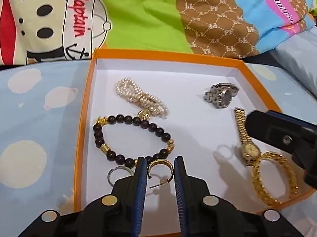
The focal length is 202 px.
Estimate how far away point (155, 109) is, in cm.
20.2
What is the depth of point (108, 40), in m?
0.309
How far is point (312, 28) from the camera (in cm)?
58.1
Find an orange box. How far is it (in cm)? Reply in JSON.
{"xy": [84, 107], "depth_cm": 16.3}
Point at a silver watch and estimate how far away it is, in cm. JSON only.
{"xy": [220, 95], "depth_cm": 22.7}
